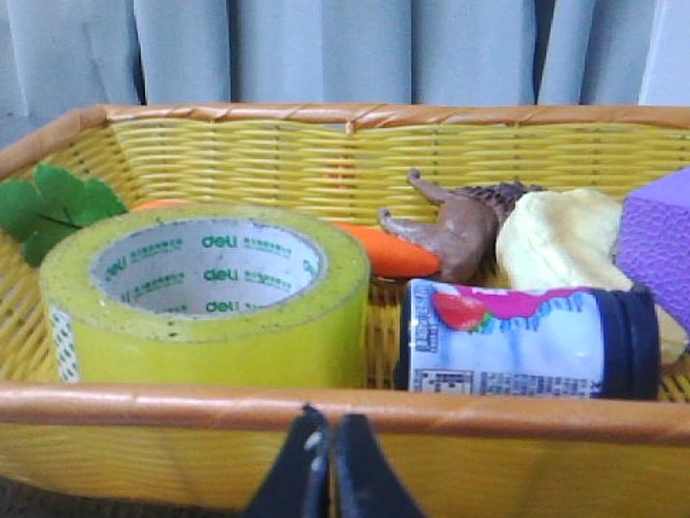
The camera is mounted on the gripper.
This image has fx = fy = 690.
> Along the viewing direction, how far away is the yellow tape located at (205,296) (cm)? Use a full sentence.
The yellow tape located at (205,296) appears at a camera distance of 28.7cm.
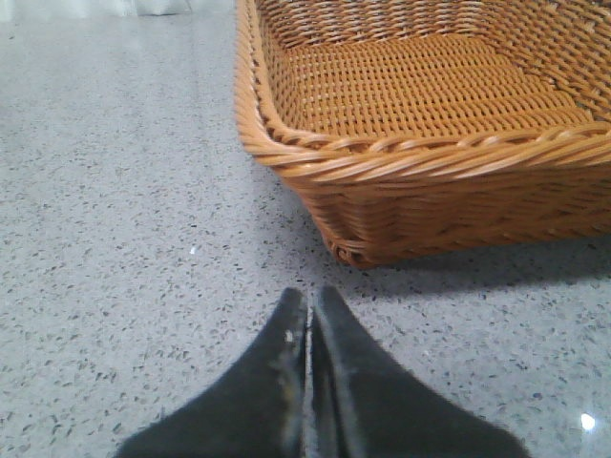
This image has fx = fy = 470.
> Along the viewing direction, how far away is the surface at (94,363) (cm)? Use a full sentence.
The surface at (94,363) appears at a camera distance of 16.2cm.
